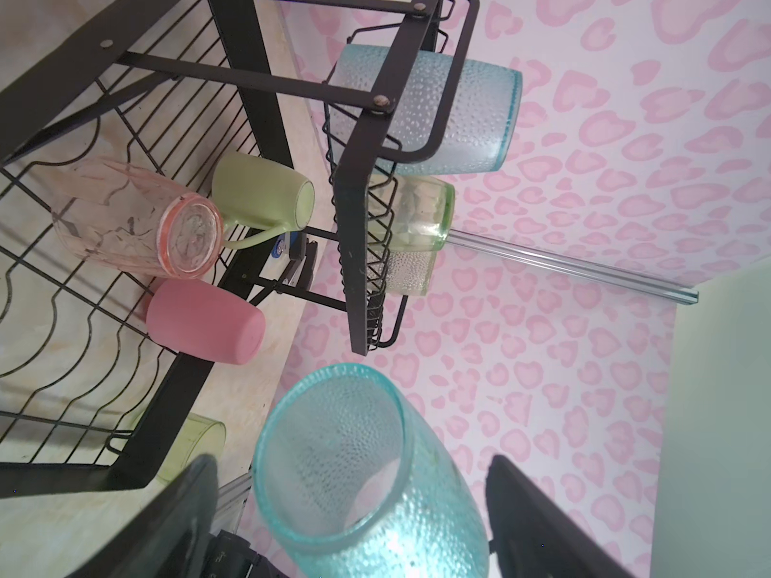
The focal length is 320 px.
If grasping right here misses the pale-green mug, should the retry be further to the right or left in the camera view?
left
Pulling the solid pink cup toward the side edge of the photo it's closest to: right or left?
left
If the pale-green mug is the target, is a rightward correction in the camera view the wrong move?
yes
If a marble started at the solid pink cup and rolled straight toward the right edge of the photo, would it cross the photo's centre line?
yes
